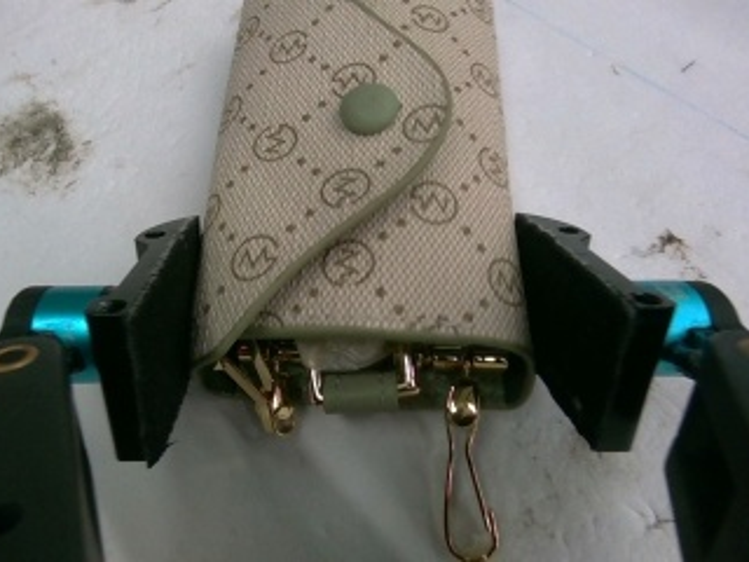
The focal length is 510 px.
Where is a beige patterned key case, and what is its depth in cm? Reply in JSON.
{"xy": [359, 247], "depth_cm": 8.1}
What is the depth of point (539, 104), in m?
0.131
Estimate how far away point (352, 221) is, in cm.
8.1
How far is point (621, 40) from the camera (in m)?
0.139
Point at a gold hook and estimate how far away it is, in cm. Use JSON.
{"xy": [462, 415], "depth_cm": 8.4}
